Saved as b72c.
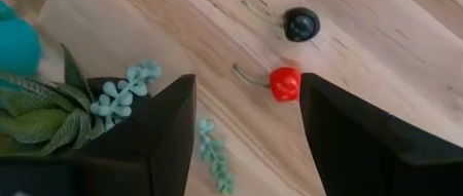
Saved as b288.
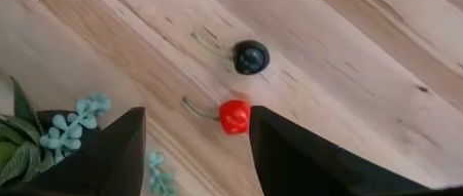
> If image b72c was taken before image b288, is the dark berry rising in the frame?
No.
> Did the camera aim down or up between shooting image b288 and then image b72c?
Down.
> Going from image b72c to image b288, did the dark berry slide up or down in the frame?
Down.
